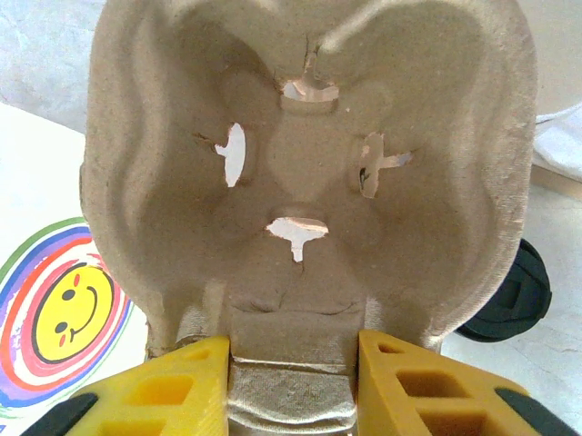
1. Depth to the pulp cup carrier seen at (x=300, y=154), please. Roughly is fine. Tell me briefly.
12cm, roughly.
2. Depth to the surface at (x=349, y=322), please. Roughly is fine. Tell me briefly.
9cm, roughly.
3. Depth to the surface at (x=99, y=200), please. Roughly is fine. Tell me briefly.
8cm, roughly.
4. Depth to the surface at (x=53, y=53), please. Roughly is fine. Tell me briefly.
47cm, roughly.
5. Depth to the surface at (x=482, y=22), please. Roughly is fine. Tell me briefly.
8cm, roughly.
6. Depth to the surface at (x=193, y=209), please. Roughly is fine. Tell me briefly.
10cm, roughly.
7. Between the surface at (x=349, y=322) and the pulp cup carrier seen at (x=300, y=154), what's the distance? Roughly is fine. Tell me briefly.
About 6cm.
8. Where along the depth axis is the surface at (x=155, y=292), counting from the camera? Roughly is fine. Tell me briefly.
Looks like 9cm.
